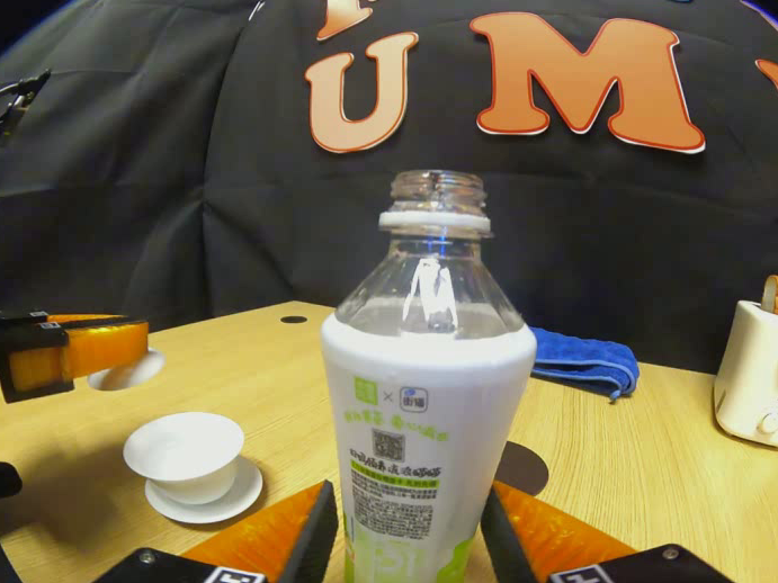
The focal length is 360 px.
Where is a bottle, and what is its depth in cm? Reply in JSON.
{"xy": [428, 342], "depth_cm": 8.2}
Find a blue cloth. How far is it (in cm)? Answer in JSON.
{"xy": [593, 365], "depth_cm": 40.3}
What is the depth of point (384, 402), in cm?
8.6
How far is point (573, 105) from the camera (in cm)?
38.5
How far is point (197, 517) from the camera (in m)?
0.189
